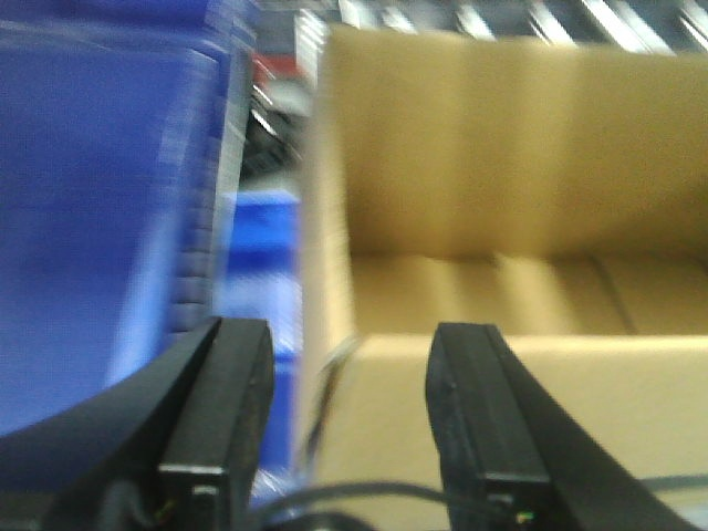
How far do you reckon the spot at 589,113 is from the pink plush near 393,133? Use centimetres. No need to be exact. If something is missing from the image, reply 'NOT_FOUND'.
NOT_FOUND
